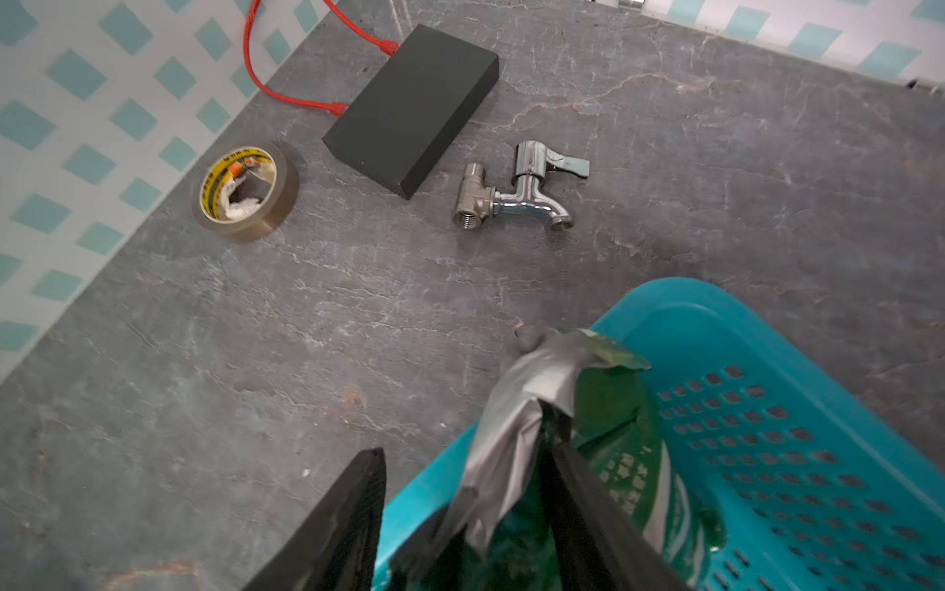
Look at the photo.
Query: how far between the black box at column 411, row 109 and the teal basket at column 828, row 495
Result: 36.3 cm
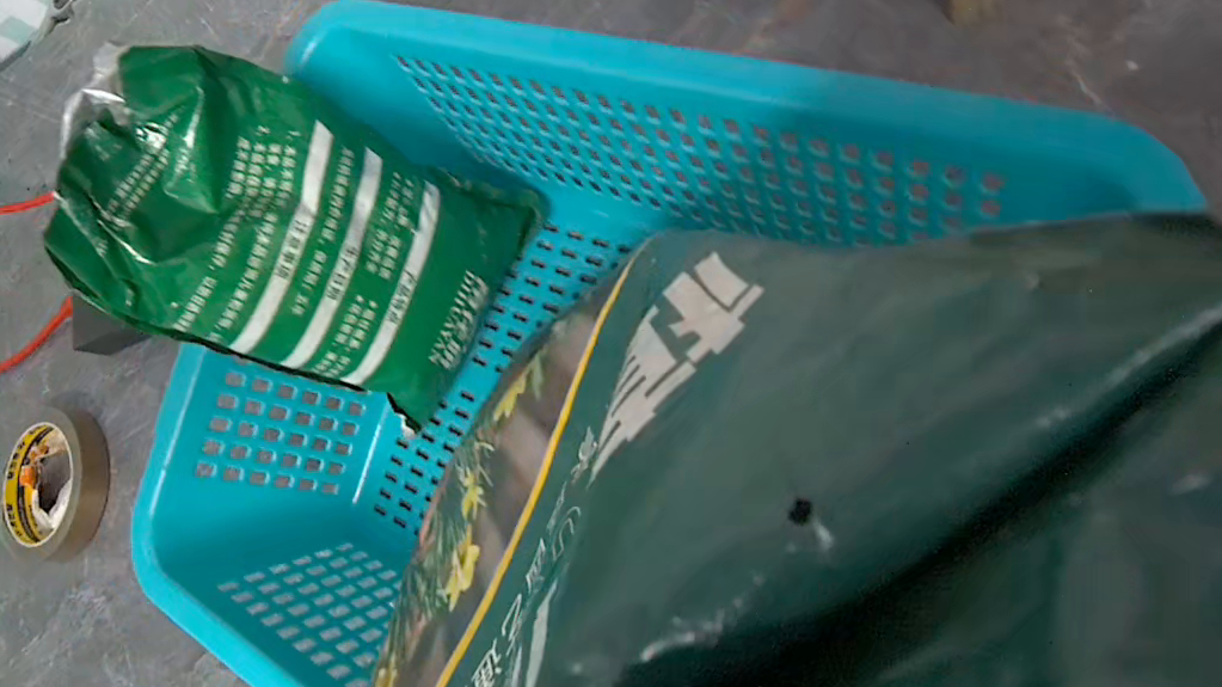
Query: how far between the shorter green bag at column 250, row 229 and the tape roll at column 59, row 464
Result: 35.5 cm
